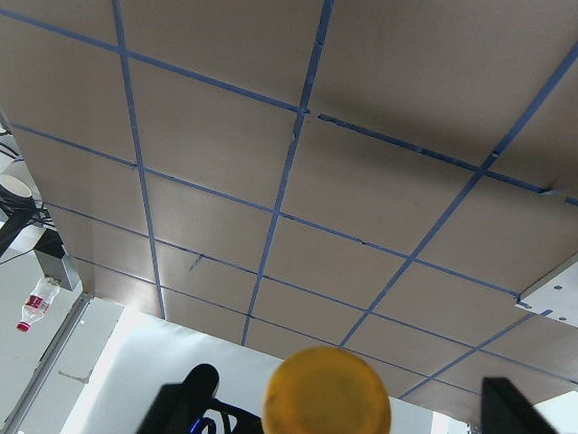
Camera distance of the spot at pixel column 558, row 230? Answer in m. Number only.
0.657
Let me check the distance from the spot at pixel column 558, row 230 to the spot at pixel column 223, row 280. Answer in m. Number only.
0.683
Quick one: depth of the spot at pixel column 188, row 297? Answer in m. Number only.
1.224
